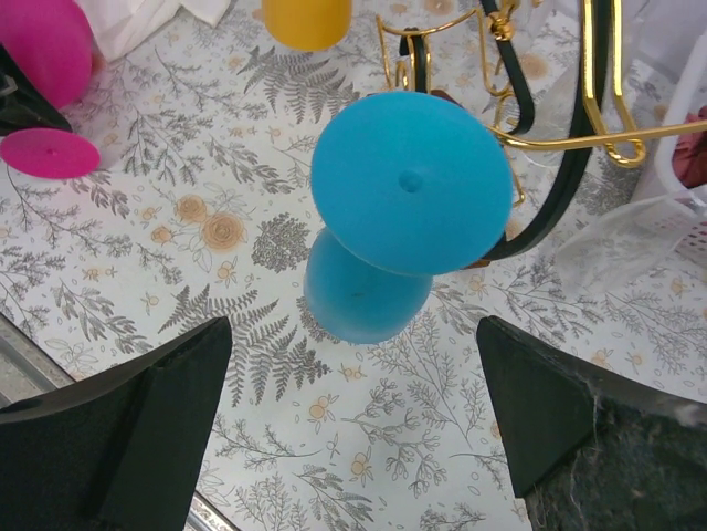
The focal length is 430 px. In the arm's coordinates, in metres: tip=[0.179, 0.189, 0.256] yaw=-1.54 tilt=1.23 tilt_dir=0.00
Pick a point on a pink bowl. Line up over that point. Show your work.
Pink bowl: at (45, 33)
Where the gripper would land: (335, 388)
Gap right in the picture ≈ -0.269 m
Gap up in the picture ≈ 0.299 m
Picture right, in the arm's axes = (cos(yaw), sin(yaw)) = (cos(-1.54), sin(-1.54)) = (0.031, -1.000)
Picture up, in the arm's axes = (-sin(yaw), cos(yaw)) = (1.000, 0.031)
Move = gap right × picture right + gap up × picture up = -0.269 × (0.031, -1.000) + 0.299 × (1.000, 0.031) = (0.291, 0.278) m
New position = tip + move = (0.179, 0.189) + (0.291, 0.278) = (0.470, 0.467) m
Distance to move = √(0.291² + 0.278²) = 0.402 m
Lined up already (within 0.02 m)? 0.402 ≥ 0.02, so no
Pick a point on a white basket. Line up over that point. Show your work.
White basket: at (658, 179)
Where the gripper would land: (335, 388)
Gap right in the picture ≈ 0.275 m
Gap up in the picture ≈ 0.169 m
Picture right, in the arm's axes = (cos(yaw), sin(yaw)) = (cos(-1.54), sin(-1.54)) = (0.031, -1.000)
Picture up, in the arm's axes = (-sin(yaw), cos(yaw)) = (1.000, 0.031)
Move = gap right × picture right + gap up × picture up = 0.275 × (0.031, -1.000) + 0.169 × (1.000, 0.031) = (0.178, -0.270) m
New position = tip + move = (0.179, 0.189) + (0.178, -0.270) = (0.357, -0.081) m
Distance to move = √(0.178² + (-0.270)²) = 0.323 m
Lined up already (within 0.02 m)? 0.323 ≥ 0.02, so no
